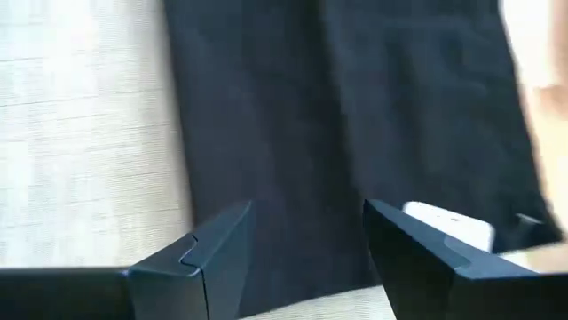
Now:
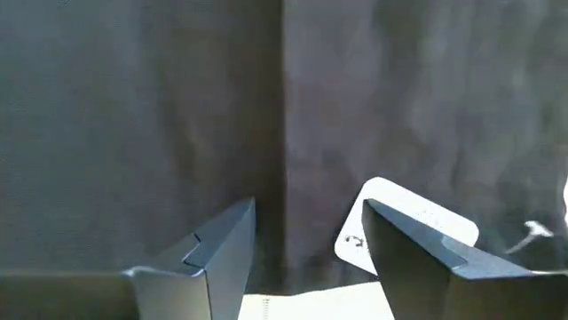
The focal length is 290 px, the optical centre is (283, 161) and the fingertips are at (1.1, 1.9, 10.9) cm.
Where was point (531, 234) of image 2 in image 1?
[521, 223]
